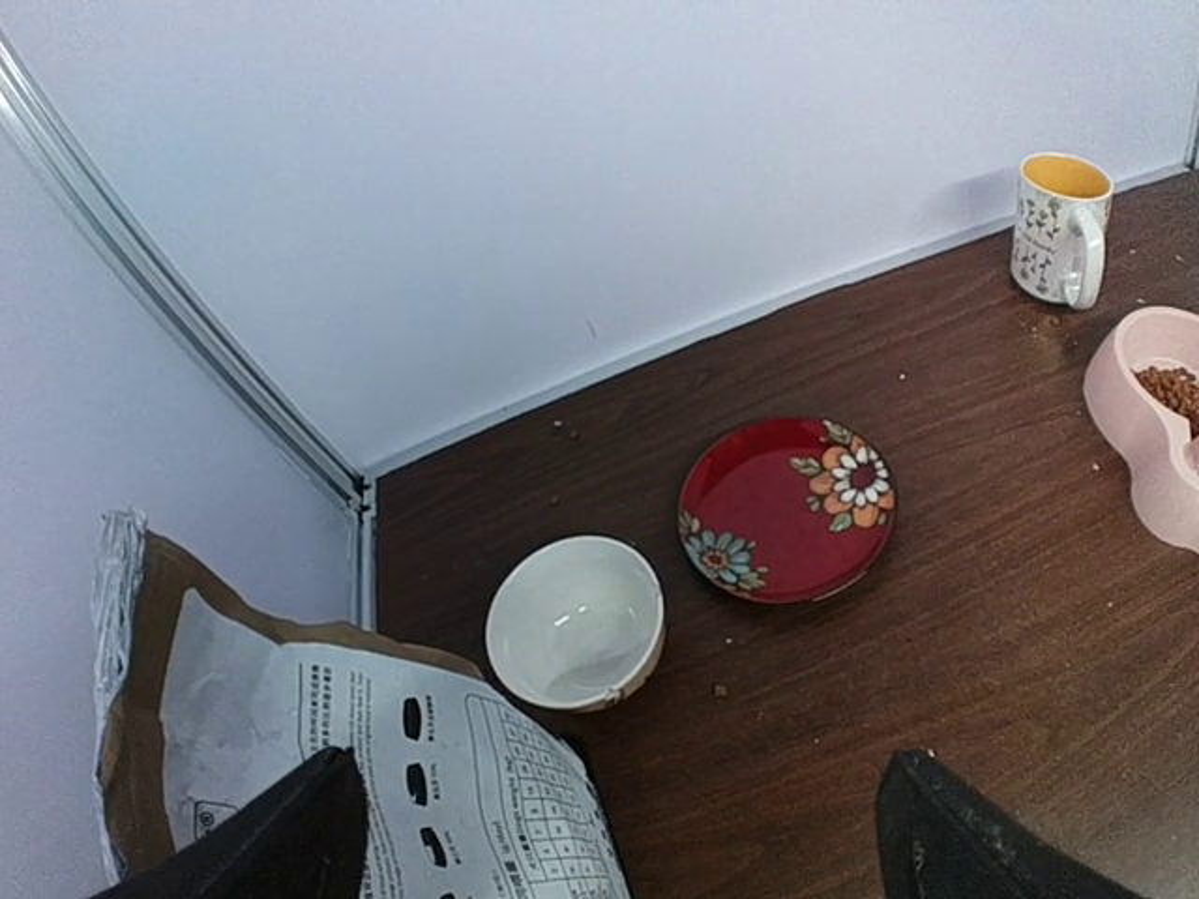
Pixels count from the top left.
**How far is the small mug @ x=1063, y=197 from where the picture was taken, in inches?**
15.5 inches

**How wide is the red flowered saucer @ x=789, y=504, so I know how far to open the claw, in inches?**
6.1 inches

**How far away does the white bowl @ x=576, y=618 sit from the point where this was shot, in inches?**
16.7 inches

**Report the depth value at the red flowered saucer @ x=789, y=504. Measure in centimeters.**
44.5 centimeters

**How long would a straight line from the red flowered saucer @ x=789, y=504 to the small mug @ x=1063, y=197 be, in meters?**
0.349 meters

